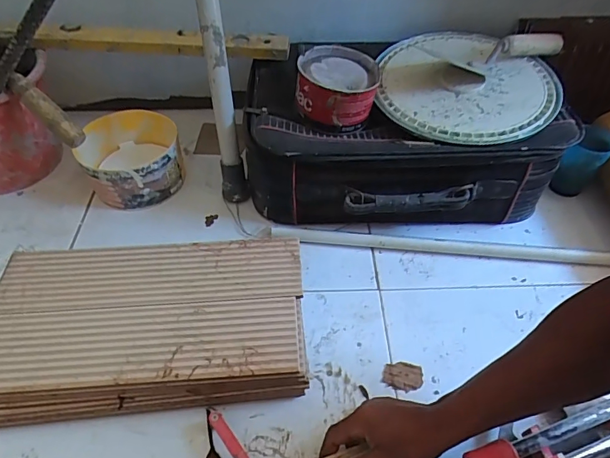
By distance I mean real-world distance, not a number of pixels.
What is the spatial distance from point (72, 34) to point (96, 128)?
6.30 inches

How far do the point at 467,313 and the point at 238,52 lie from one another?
22.45 inches

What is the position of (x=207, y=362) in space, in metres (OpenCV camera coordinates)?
(-0.113, 0.154, 0.505)

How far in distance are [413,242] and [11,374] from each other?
57.1 centimetres

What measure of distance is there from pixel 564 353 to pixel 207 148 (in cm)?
70.3

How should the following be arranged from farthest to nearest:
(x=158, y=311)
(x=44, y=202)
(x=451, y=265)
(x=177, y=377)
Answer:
1. (x=44, y=202)
2. (x=451, y=265)
3. (x=158, y=311)
4. (x=177, y=377)

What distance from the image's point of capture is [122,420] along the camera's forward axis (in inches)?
21.15

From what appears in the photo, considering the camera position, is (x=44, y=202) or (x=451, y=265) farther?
(x=44, y=202)

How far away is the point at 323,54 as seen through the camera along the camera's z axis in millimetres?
724

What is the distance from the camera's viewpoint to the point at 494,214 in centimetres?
73.8

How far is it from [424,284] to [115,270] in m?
0.452

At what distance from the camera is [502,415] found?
441 millimetres

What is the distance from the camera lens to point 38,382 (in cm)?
49.2

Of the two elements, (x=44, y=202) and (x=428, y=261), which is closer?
(x=428, y=261)

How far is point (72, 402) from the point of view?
1.663ft

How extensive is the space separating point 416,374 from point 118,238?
0.530 meters

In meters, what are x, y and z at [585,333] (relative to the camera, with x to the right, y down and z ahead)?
(0.272, 0.101, 0.419)

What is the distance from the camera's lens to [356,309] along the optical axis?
65.0cm

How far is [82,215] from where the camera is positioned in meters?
0.770

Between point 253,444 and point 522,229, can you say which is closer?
point 253,444

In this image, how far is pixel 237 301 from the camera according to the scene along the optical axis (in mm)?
561

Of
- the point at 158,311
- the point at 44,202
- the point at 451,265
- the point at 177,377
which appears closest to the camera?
the point at 177,377

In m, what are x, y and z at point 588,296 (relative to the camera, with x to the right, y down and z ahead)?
(0.282, 0.067, 0.432)
